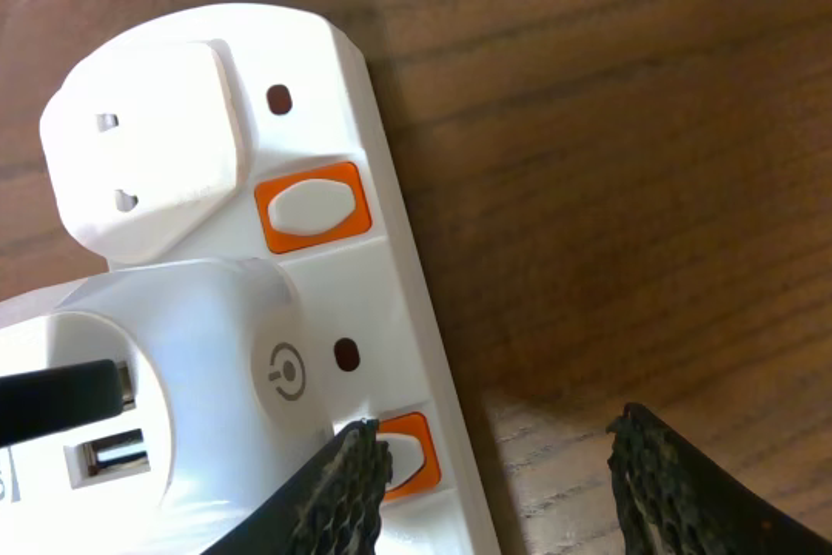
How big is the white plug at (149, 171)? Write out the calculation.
Real size ≈ 4.4 cm
Edge pixels: (120, 52), (169, 249)
Size in the image = √((169 − 120)² + (249 − 52)²) = 203 px
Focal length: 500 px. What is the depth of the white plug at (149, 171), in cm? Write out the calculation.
Depth = focal length × real size / size in the image = 500 × 4.4 / 203 = 10.8 cm
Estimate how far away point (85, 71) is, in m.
0.11
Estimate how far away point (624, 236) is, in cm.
11.4
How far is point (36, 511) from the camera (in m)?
0.08
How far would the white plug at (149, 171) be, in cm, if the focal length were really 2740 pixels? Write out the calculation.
Depth = focal length × real size / size in the image = 2740 × 4.4 / 203 = 59.4 cm
